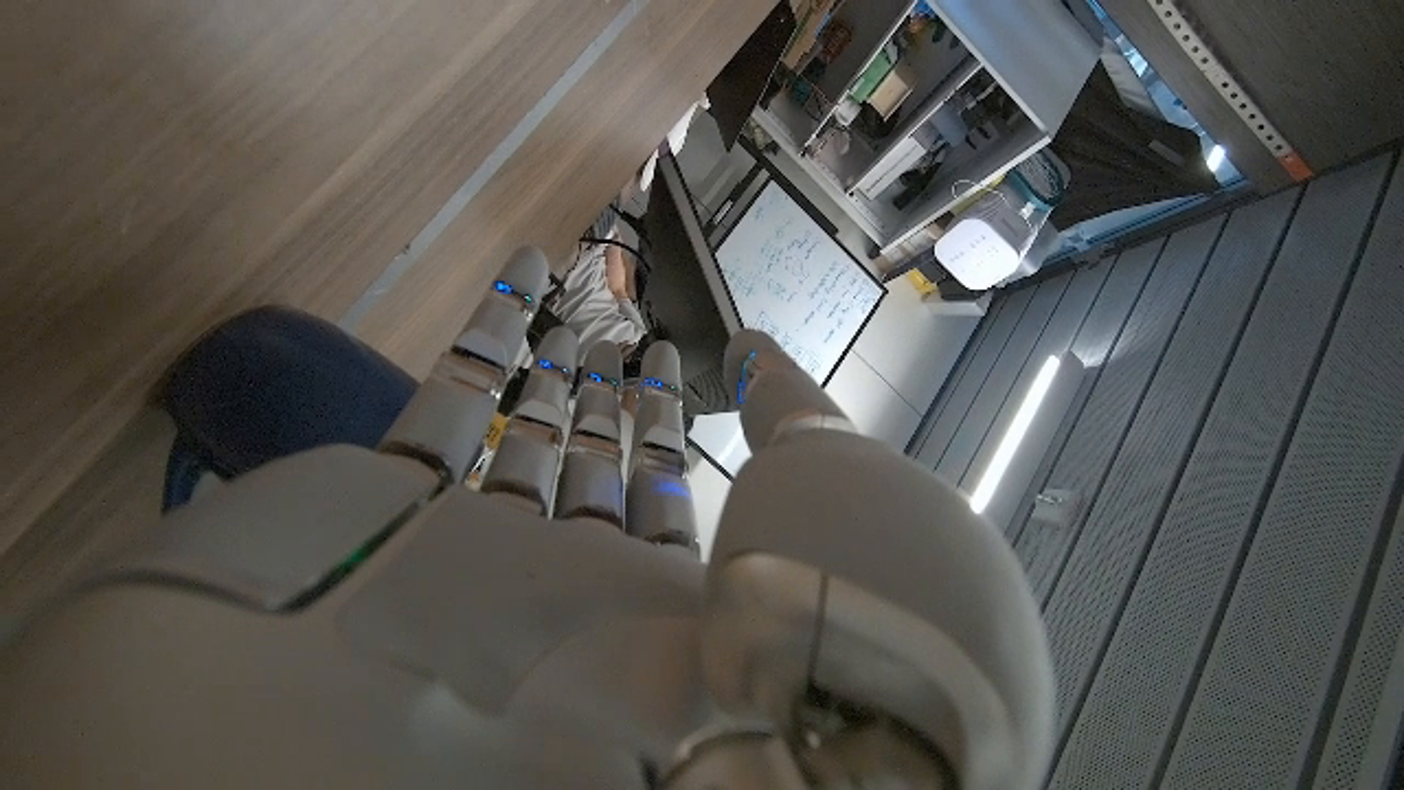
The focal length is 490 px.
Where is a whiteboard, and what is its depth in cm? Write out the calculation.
Location: (806, 295)
Opposite edges: (732, 232), (859, 330)
Apparent size = sqrt((859 - 732)^2 + (330 - 232)^2) = 160 px
True size ≈ 75.2 cm
Depth = focal length * true size / apparent size = 490 * 75.2 / 160 = 230.3 cm
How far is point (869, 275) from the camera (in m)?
2.392
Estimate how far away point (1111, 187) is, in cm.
210.0
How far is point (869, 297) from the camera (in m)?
2.391
